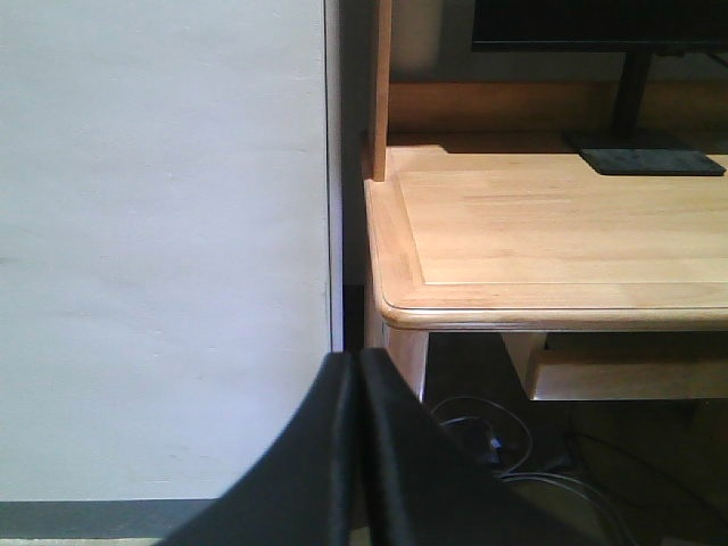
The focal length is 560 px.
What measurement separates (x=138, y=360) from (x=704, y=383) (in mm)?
745

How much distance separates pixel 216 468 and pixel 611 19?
0.92m

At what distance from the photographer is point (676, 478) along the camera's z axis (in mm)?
1225

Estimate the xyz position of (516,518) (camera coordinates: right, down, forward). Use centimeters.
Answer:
(1.8, 3.0, 6.3)

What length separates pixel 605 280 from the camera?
530 millimetres

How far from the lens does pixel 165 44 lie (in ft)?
2.16

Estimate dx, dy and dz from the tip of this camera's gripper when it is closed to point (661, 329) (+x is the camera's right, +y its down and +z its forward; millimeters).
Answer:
(270, 40, 378)

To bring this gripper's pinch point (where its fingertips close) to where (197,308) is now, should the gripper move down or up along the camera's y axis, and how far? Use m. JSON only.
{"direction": "down", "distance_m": 0.058}

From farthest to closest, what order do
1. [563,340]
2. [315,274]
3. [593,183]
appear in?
[315,274], [593,183], [563,340]

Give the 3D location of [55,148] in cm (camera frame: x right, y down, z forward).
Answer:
(-37.4, -12.7, 71.5)

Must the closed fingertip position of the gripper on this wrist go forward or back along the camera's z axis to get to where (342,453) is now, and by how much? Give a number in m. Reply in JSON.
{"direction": "back", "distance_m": 0.039}

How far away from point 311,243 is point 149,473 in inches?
21.14

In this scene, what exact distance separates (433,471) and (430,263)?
0.49 meters

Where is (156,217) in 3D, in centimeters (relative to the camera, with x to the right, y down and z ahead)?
(-26.4, -4.2, 76.3)

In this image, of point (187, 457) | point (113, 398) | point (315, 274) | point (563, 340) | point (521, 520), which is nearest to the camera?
point (521, 520)

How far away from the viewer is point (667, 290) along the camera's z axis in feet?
1.69

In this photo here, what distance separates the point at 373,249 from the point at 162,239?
1.130 feet

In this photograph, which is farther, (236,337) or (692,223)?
(236,337)

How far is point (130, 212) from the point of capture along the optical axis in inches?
29.87

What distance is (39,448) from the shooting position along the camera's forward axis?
96.0 centimetres

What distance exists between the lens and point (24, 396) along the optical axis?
90.8 cm

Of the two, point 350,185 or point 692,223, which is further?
point 350,185

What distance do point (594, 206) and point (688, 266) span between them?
5.59 inches

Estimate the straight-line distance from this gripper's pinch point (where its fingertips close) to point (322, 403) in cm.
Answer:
2.8

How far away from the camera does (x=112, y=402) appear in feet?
3.00

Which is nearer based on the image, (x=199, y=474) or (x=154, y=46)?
(x=154, y=46)

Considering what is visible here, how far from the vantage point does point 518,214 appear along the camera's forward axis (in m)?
0.65
